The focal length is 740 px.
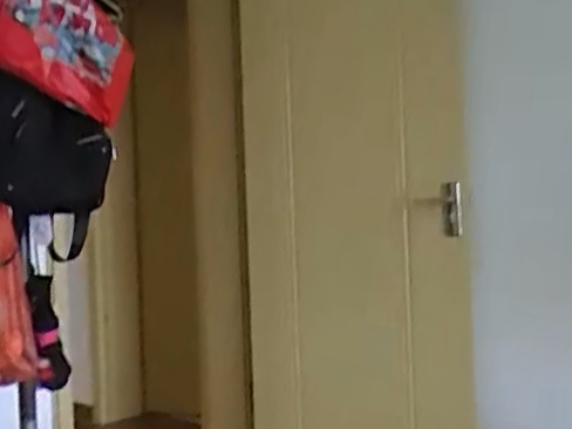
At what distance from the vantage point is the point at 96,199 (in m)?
1.475

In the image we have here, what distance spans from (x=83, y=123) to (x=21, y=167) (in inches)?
6.00

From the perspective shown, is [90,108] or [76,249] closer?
[90,108]

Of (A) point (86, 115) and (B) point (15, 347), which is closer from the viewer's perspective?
(A) point (86, 115)

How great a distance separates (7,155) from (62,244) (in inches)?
17.40

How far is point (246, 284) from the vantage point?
2.550 m

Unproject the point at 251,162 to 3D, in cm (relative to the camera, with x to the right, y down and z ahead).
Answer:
(-12.1, -18.2, 258.2)

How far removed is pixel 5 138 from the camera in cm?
133.8

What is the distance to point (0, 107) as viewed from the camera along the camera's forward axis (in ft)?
4.300

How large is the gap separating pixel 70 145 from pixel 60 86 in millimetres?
114

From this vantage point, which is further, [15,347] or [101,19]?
[15,347]

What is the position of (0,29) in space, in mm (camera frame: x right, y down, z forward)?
(-484, -313, 1237)

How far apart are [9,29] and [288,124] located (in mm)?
1312

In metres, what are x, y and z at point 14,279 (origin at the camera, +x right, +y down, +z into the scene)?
(-0.540, 0.129, 1.453)

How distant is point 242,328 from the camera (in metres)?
2.590

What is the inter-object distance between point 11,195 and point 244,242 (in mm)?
1185

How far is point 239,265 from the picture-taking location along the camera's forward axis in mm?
2550

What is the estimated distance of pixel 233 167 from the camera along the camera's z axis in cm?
247.4

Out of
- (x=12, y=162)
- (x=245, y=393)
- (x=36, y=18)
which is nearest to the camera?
(x=36, y=18)

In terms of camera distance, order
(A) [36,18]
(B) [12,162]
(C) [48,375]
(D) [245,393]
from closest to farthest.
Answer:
(A) [36,18], (B) [12,162], (C) [48,375], (D) [245,393]

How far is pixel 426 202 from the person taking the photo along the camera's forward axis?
196.2 cm

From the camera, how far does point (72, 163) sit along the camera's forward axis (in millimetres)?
1367

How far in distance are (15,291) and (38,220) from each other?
148 millimetres
